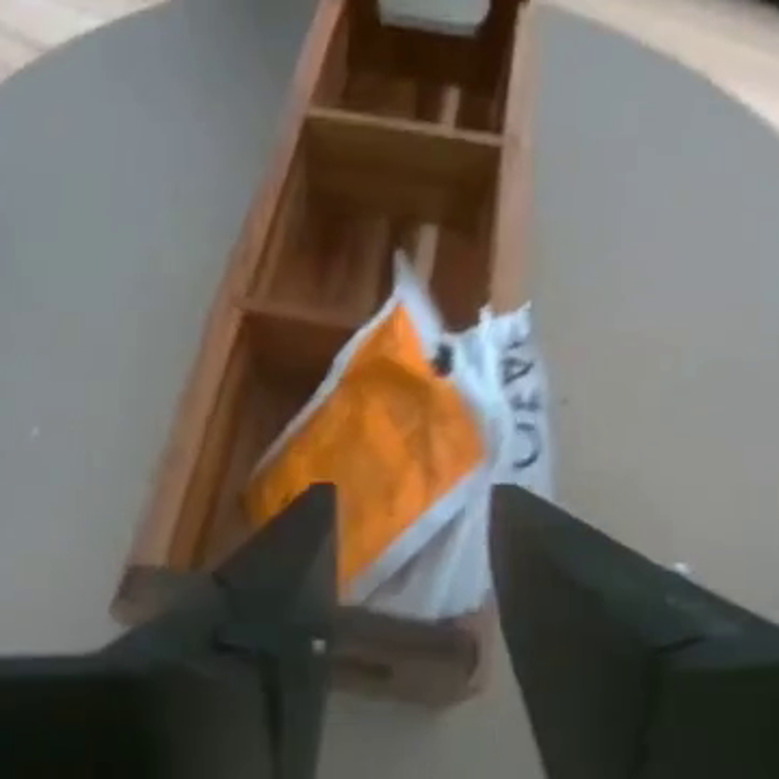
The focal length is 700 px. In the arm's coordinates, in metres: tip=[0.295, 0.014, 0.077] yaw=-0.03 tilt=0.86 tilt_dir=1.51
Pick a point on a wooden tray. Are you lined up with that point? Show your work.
Wooden tray: pixel (397, 169)
Going straight down, the gripper lands at: (405, 560)
Offset right in the picture ~ 0.005 m
Offset up in the picture ~ 0.140 m
Picture right, in the arm's axes = (cos(yaw), sin(yaw)) = (cos(-0.03), sin(-0.03)) = (1.000, -0.030)
Picture up, in the arm's axes = (-sin(yaw), cos(yaw)) = (0.030, 1.000)
Move = offset right * picture right + offset up * picture up = 0.005 * (1.000, -0.030) + 0.140 * (0.030, 1.000) = (0.009, 0.140) m
Target = tip + move = (0.295, 0.014) + (0.009, 0.140) = (0.304, 0.154) m
Distance to move = sqrt(0.009**2 + 0.140**2) = 0.140 m
Lined up (within 0.02 m)? 0.140 >= 0.02, so no
